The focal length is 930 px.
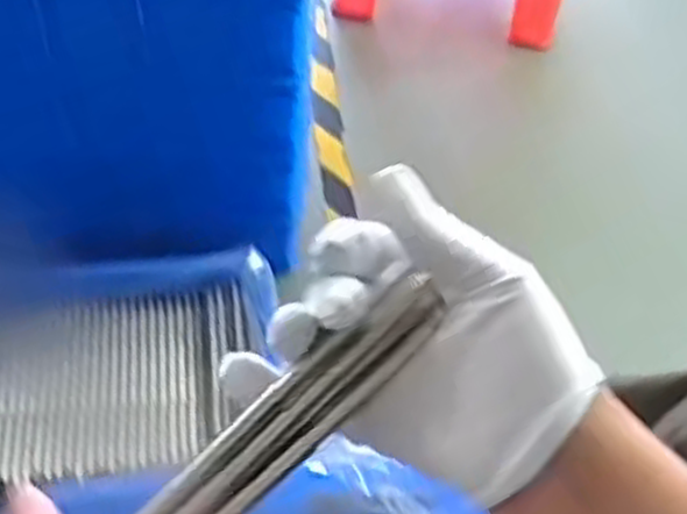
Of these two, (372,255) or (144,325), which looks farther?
(144,325)

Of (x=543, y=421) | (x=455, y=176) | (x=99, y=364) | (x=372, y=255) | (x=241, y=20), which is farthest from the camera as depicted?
(x=455, y=176)

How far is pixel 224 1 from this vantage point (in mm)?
876

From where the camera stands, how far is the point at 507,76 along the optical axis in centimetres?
163.4

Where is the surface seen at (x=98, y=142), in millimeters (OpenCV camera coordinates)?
(-254, -119, 977)

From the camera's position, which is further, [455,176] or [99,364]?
[455,176]

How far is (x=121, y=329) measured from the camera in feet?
3.313

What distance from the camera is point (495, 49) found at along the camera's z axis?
1.607 m

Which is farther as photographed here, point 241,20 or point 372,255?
point 241,20

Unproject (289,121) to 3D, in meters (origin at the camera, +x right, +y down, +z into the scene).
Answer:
(-0.056, -0.141, 0.973)

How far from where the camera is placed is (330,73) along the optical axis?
4.724 ft

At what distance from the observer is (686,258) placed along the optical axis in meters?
1.676

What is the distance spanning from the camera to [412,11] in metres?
1.558

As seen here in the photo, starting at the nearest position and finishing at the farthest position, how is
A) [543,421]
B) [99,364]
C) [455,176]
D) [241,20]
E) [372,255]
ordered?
[543,421], [372,255], [241,20], [99,364], [455,176]

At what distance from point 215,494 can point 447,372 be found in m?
0.106

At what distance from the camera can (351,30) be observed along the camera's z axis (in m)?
1.575

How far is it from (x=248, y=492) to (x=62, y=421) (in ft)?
2.060

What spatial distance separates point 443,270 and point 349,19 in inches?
50.47

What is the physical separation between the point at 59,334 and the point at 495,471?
0.762 meters

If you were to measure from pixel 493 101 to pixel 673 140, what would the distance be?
0.334 m

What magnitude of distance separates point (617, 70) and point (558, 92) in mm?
108

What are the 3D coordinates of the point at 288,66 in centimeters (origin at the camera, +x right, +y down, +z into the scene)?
(-5.4, -18.7, 92.3)

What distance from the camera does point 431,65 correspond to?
1.610 metres
